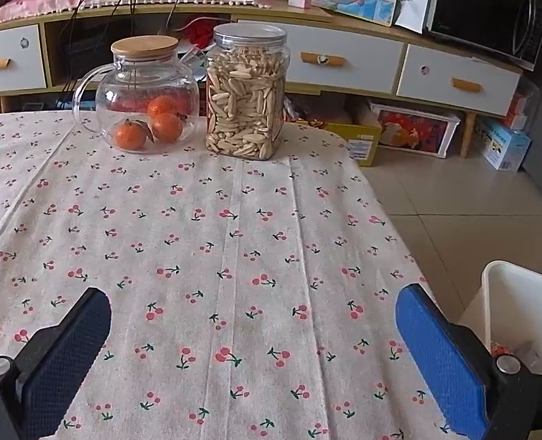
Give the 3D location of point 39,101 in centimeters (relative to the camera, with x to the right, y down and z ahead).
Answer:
(-72.0, -35.7, 89.4)

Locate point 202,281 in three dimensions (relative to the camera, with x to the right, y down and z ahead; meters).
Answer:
(-0.055, 0.050, 0.282)

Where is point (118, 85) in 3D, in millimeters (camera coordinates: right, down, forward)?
(-177, -155, 366)

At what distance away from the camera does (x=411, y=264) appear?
0.33 meters

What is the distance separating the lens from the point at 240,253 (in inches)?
12.17

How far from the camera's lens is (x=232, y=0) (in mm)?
785

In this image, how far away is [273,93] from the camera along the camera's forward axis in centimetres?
37.3

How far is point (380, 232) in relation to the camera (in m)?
0.36

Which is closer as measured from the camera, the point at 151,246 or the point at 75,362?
the point at 75,362

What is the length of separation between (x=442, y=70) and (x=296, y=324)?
97.4 cm

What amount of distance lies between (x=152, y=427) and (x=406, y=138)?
1.14m

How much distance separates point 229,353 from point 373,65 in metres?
0.91

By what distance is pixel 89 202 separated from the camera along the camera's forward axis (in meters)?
0.33

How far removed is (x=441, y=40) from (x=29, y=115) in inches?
41.79

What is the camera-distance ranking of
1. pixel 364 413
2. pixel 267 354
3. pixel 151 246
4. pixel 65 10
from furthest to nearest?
pixel 65 10, pixel 151 246, pixel 267 354, pixel 364 413

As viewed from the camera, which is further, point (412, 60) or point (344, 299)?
point (412, 60)

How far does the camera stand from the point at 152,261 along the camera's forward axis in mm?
290

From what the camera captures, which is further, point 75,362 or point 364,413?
point 364,413

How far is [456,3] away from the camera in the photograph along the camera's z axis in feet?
2.42

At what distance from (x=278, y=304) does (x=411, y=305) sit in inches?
6.99

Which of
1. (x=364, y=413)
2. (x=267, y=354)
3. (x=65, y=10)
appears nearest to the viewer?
(x=364, y=413)

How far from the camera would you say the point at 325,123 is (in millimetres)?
934

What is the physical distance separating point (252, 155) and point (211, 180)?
0.06 meters
